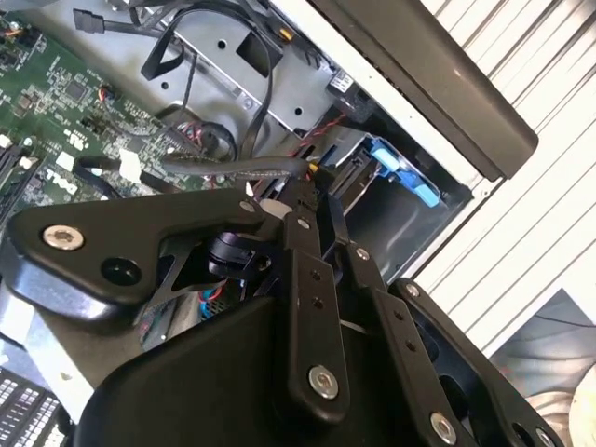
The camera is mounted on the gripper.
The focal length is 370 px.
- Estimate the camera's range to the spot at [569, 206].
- 401 mm
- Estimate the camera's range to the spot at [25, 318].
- 64 mm
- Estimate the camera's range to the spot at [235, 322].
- 77 mm
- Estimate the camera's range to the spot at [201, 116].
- 316 mm
